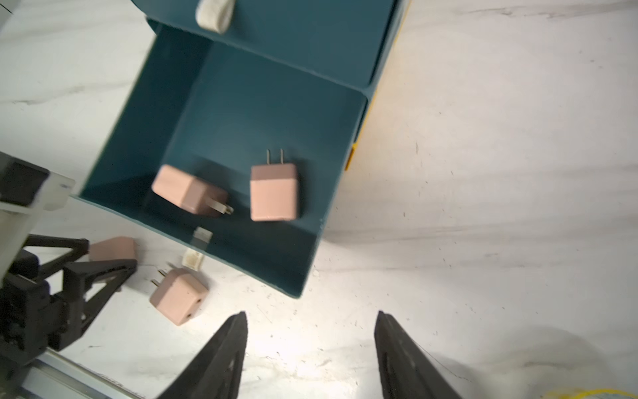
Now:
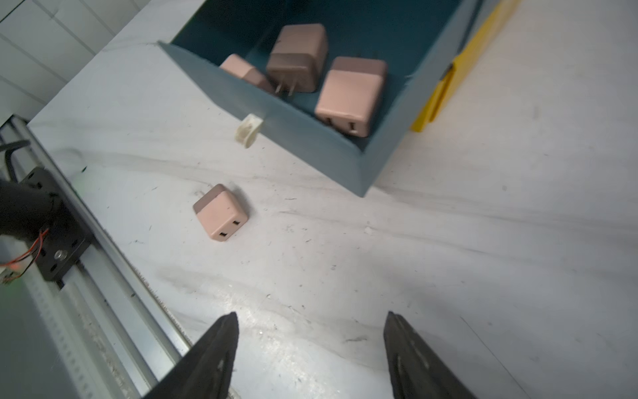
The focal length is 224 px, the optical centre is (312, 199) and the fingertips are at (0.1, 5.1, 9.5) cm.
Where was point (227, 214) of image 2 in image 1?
[188, 298]
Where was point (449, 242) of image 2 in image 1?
[374, 266]
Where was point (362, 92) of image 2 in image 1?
[284, 196]
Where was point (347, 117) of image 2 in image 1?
[279, 219]
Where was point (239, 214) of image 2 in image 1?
[200, 294]
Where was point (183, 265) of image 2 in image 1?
[154, 354]
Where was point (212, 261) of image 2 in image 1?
[184, 341]
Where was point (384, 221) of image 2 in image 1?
[326, 262]
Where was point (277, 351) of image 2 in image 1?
[265, 396]
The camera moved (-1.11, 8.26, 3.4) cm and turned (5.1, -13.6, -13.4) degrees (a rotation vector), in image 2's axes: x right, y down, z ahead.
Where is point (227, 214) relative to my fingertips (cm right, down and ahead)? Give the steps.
Match in image 1: (188, 298)
Lens distortion: small, but non-square pixels can throw off triangulation
Estimated depth ~ 22.8 cm
Right of the camera = (x - centre x) * depth / focal length = (227 - 312) * 22.8 / 224 = -8.7 cm
Down from the camera = (y - centre y) * depth / focal length = (214 - 199) * 22.8 / 224 = 1.5 cm
Offset = (right, down, depth) - fingertips = (-8.7, 1.5, 22.8) - (0.1, 5.1, 9.5) = (-8.8, -3.6, 13.3) cm
Between the fingers? no
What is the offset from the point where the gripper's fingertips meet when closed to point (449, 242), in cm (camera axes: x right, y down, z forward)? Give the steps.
Match in image 1: (374, 266)
Lens distortion: small
Corrected for the turn = (374, 266) rotated by (-5.1, 13.6, 13.4) degrees = (417, 317)
Parallax in y = 317 - 242 = 75 px
Pixels from centre = 317 - 199 = 118 px
Depth = (focal length * move down - pixels from centre * move ahead) / parallax = (224 * 8.26 - 118 * 3.4) / 75 = (1850.24 - 401.2) / 75 = 1449.04 / 75 = 19.3 cm
Right of the camera ~ 11.9 cm
Down from the camera ~ 3.4 cm
Offset = (right, down, depth) - fingertips = (11.9, 3.4, 19.3) - (0.1, 5.1, 9.5) = (11.8, -1.7, 9.8) cm
Between the fingers? no
